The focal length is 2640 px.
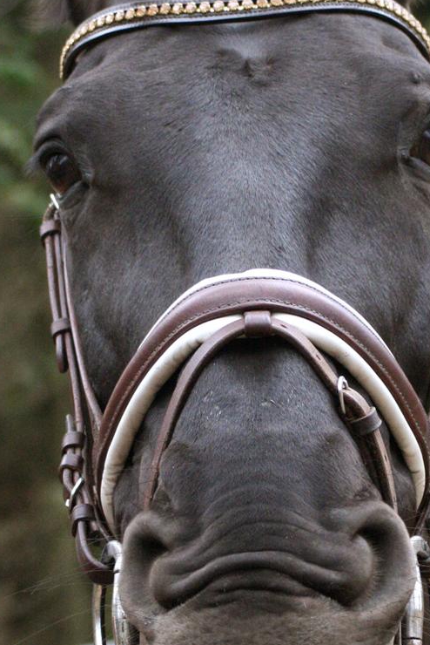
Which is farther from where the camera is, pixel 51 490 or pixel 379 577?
pixel 51 490

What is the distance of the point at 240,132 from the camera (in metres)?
4.70

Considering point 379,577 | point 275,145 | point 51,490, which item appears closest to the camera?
point 379,577

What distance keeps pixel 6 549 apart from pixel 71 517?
91.3 feet

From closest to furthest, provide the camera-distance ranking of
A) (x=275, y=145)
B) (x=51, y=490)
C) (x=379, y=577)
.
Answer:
(x=379, y=577)
(x=275, y=145)
(x=51, y=490)

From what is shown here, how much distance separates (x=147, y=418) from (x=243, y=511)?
28.3 inches

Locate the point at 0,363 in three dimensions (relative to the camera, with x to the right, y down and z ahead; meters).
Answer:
(-2.46, 0.47, 30.32)

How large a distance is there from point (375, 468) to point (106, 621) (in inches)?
64.0

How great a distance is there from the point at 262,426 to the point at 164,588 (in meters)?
0.30

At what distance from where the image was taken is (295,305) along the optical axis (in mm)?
4187

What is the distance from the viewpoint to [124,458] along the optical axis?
456cm

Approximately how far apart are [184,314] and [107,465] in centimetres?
44

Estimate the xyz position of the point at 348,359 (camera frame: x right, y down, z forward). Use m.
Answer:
(0.22, 0.06, 4.26)

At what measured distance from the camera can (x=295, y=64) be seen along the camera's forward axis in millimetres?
4925

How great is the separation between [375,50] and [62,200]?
0.71m

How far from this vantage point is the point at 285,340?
412 cm

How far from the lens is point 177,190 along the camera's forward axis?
185 inches

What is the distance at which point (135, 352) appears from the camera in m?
4.68

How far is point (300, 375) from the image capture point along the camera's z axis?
412 centimetres

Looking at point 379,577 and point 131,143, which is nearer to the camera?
point 379,577

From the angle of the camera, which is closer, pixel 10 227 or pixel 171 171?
pixel 171 171

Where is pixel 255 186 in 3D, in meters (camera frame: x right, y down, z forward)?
(0.07, -0.24, 4.56)

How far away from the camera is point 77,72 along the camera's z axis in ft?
18.2
